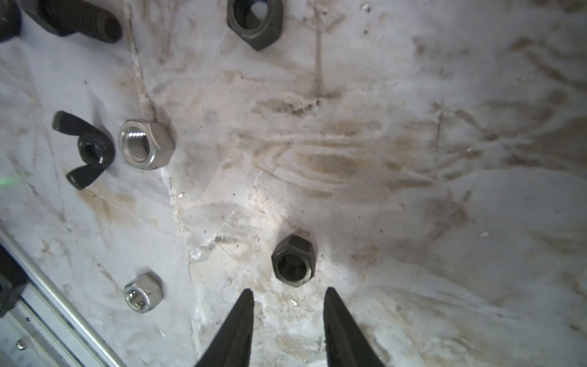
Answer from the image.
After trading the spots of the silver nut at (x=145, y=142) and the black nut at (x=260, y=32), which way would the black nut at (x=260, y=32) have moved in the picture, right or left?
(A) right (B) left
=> B
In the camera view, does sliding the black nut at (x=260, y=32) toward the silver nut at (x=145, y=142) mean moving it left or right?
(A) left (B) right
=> A
